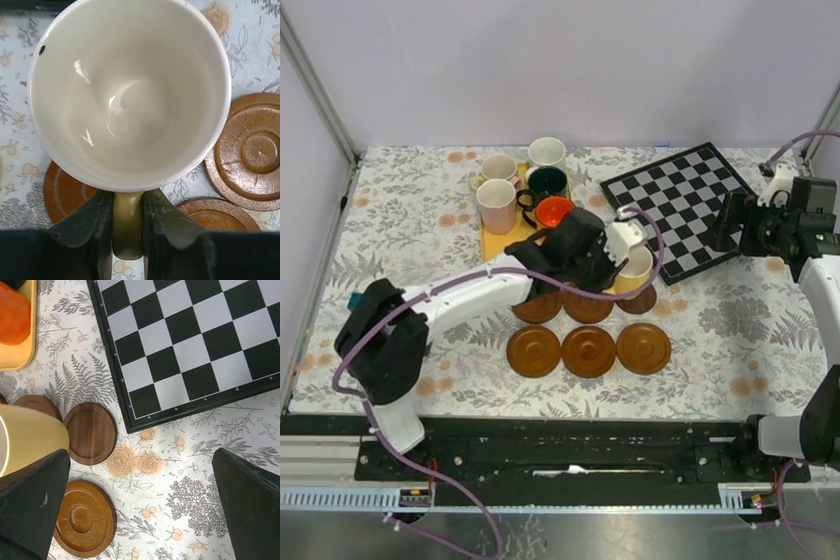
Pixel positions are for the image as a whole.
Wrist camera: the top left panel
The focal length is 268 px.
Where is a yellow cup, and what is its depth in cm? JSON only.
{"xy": [128, 93], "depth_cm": 13.9}
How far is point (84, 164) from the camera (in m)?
0.113
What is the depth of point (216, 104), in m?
0.105
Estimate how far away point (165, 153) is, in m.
0.121
